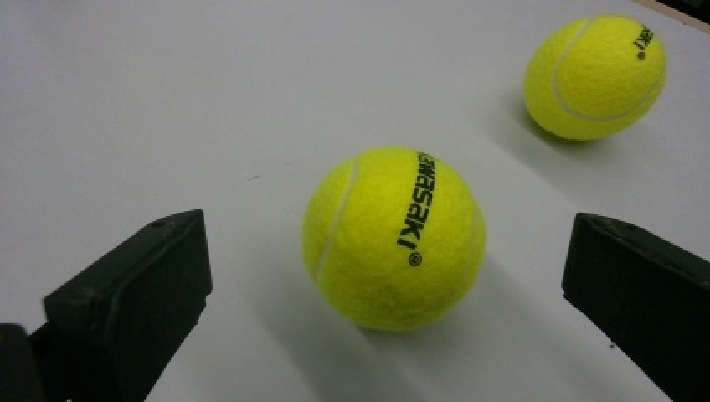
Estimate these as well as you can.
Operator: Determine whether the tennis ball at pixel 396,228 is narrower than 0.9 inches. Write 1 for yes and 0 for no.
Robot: 0
